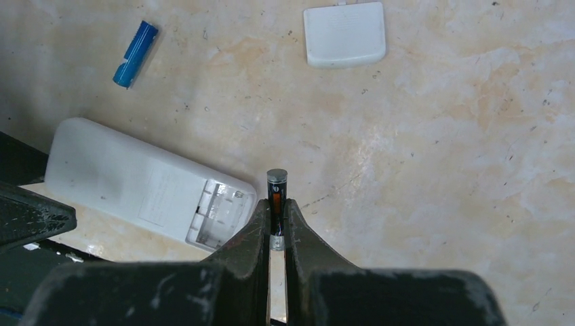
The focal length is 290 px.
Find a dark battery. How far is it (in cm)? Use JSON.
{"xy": [276, 174], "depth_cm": 13.8}
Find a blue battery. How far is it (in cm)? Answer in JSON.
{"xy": [140, 45], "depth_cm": 18.0}
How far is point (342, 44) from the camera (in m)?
0.18
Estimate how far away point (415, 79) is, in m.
0.19
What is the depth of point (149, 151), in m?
0.19
